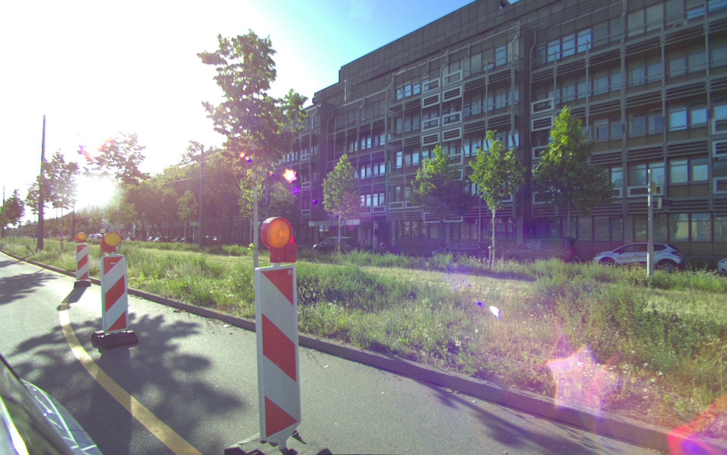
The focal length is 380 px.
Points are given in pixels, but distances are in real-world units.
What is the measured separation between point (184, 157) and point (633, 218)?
6058 cm

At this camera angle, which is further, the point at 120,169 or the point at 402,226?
the point at 402,226

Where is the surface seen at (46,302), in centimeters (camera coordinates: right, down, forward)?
(-704, 168, 853)

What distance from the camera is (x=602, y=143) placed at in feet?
103

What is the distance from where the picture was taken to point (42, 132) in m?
27.9

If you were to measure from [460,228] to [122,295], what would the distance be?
3339 cm

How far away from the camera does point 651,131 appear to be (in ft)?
97.4

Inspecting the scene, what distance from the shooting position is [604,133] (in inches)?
1433

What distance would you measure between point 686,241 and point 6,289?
37.9m

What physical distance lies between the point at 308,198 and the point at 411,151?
2029 centimetres

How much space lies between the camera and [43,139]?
91.2ft

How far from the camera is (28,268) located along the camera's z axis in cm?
1751

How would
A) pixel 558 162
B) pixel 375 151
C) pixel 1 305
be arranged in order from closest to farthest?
1. pixel 1 305
2. pixel 558 162
3. pixel 375 151

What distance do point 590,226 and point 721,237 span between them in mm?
8178

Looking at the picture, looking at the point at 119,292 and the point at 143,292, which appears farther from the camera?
the point at 119,292

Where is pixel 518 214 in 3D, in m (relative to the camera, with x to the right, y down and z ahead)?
(14.49, -1.00, 34.03)

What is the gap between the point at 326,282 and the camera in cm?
813

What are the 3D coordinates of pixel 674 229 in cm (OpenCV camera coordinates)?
(2376, 22, 2836)

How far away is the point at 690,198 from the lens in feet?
89.9

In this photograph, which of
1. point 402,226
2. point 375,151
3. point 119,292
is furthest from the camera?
point 375,151

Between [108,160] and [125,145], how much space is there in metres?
0.85

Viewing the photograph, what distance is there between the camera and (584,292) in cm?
628

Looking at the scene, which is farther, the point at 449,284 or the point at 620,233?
the point at 620,233
